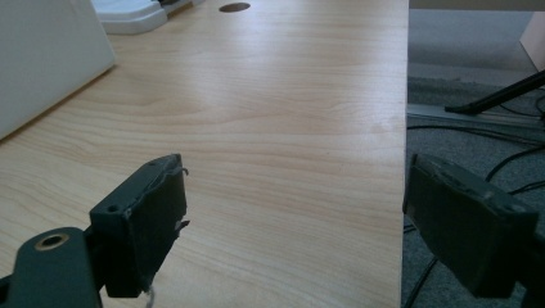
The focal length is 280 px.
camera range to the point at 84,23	10.1 in
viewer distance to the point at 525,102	47.2 in
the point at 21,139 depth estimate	8.6 in
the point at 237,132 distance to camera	7.9 in
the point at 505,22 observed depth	72.0 in
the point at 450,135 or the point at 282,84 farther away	the point at 450,135
